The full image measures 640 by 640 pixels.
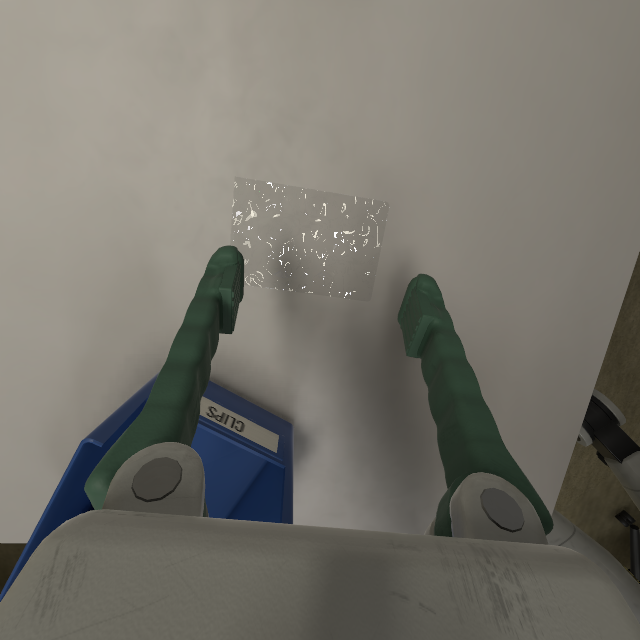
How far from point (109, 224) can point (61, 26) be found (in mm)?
140

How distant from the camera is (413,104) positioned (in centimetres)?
25.4

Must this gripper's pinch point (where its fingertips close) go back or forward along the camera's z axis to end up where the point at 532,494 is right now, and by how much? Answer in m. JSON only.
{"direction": "back", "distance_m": 0.098}

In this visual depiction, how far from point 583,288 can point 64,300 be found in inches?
19.49

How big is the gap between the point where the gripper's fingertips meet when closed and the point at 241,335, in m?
0.15

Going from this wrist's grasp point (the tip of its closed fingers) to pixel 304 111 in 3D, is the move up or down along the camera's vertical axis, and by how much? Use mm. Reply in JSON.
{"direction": "up", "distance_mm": 151}

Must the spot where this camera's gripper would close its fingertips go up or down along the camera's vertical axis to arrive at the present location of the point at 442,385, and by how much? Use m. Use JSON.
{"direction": "down", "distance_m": 0.042}

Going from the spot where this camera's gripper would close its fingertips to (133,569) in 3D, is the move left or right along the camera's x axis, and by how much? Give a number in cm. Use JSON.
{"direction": "left", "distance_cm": 3.0}

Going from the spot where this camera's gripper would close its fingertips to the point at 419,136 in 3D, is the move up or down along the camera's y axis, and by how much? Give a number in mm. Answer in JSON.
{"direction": "up", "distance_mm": 136}

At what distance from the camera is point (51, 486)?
0.34 meters

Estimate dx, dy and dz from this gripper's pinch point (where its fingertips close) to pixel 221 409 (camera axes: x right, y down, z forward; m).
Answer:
(-0.091, 0.098, 0.103)

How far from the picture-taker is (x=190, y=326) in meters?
0.11

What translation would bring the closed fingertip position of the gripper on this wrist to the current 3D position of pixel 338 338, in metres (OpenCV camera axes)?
(0.016, 0.037, 0.133)

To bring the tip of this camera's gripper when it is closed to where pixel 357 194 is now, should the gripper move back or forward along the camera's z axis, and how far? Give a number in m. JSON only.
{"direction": "forward", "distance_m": 0.096}

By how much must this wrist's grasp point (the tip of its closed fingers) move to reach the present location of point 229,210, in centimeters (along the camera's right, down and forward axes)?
(-8.2, -7.7, 9.5)

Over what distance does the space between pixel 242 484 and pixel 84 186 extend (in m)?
0.33

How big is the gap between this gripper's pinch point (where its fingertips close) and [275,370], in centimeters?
16.3

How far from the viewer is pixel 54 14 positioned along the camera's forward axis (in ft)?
0.75

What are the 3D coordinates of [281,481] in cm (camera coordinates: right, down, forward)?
(-3.4, 14.4, 27.7)

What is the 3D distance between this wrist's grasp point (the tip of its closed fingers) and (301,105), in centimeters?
17.3
